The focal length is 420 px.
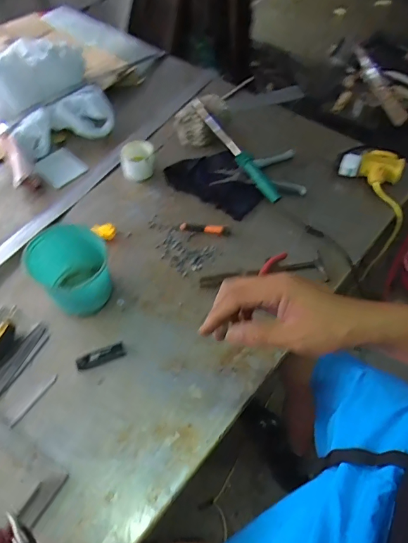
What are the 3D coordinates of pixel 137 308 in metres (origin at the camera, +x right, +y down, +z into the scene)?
(-0.114, 0.064, 0.728)

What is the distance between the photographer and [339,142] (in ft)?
3.19

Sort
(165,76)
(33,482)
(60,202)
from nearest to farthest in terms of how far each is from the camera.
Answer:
1. (33,482)
2. (60,202)
3. (165,76)

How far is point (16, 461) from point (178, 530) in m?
0.79

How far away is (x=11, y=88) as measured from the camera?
943 millimetres

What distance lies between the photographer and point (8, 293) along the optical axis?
731 millimetres

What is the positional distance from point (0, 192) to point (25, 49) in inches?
15.04

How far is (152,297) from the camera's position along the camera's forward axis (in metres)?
0.74

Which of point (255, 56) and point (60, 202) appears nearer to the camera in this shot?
point (60, 202)

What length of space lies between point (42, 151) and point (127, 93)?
33.6 centimetres

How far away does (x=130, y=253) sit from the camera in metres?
0.78

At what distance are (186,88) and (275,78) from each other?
1.64 metres

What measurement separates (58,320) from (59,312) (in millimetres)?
13

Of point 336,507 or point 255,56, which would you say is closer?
point 336,507

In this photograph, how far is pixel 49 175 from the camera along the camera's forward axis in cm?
89.2

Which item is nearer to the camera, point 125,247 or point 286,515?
point 286,515

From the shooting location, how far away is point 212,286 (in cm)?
74.5

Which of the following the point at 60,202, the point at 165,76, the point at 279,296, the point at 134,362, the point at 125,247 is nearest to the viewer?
the point at 279,296

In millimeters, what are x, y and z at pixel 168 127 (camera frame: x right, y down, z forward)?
(-79, -325, 952)

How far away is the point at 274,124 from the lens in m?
1.03

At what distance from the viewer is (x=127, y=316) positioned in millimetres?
708

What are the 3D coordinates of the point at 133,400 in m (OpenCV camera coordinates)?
(-0.107, 0.195, 0.636)

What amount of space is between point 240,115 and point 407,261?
0.87 meters
